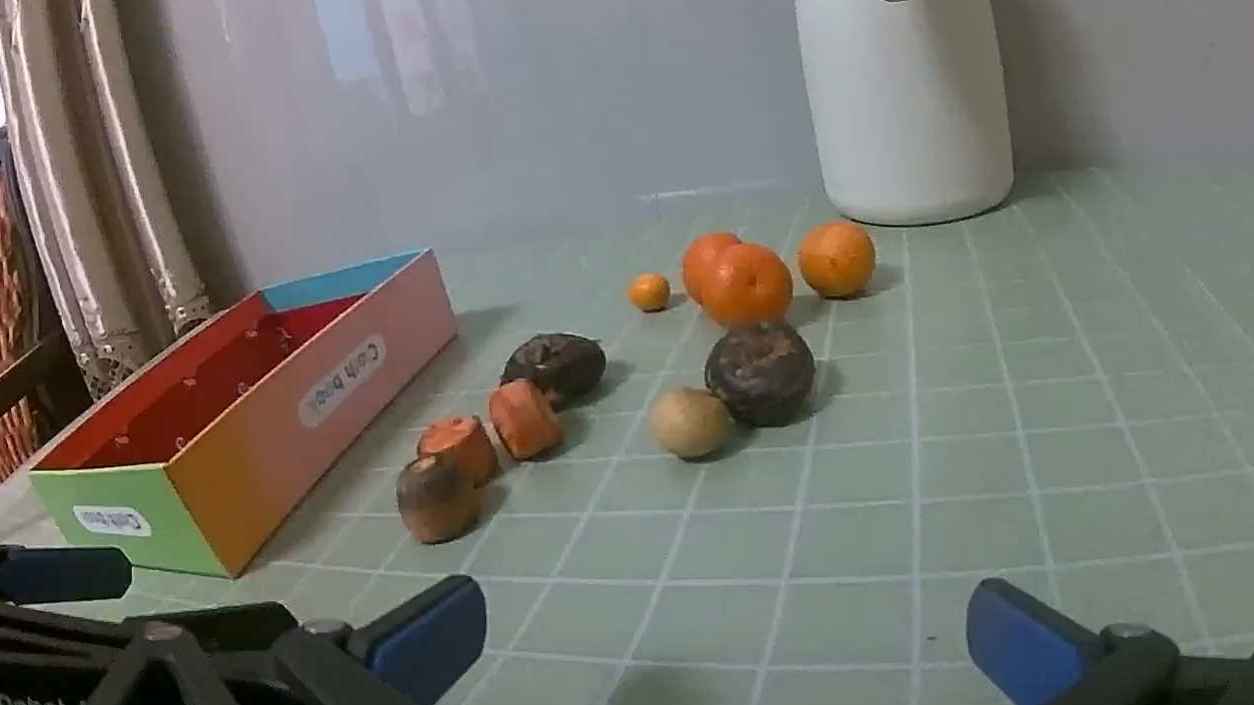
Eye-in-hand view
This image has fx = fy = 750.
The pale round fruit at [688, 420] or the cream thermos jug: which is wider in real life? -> cream thermos jug
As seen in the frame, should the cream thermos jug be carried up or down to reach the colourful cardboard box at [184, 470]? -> down
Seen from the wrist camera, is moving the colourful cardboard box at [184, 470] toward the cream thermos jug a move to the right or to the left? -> right
